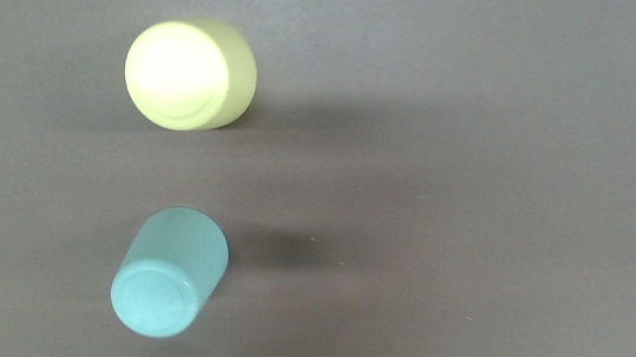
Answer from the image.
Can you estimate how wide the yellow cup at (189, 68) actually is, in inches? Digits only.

2.2

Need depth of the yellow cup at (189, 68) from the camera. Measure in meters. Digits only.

0.242

